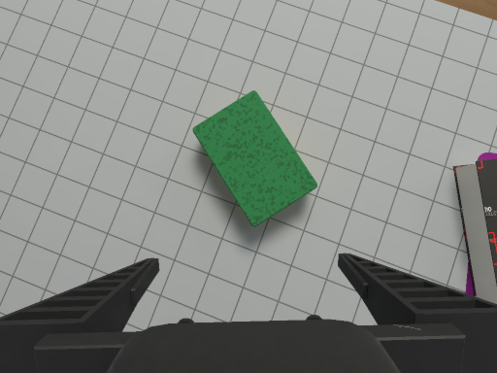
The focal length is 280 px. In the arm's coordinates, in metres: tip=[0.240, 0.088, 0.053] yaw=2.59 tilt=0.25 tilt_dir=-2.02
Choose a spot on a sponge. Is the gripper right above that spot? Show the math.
Sponge: pixel (254, 158)
Going straight down, the gripper lands at: (251, 237)
Error right in the picture: about 0.005 m
Error up in the picture: about 0.071 m
Picture right, in the arm's axes = (cos(yaw), sin(yaw)) = (cos(2.59), sin(2.59)) = (-0.852, 0.524)
Picture up, in the arm's axes = (-sin(yaw), cos(yaw)) = (-0.524, -0.852)
Move = error right * picture right + error up * picture up = 0.005 * (-0.852, 0.524) + 0.071 * (-0.524, -0.852) = (-0.041, -0.058) m
New position = tip + move = (0.240, 0.088) + (-0.041, -0.058) = (0.199, 0.030) m
Distance to move = sqrt((-0.041)^2 + (-0.058)^2) = 0.071 m
Lined up (within 0.02 m)? 0.071 >= 0.02, so no
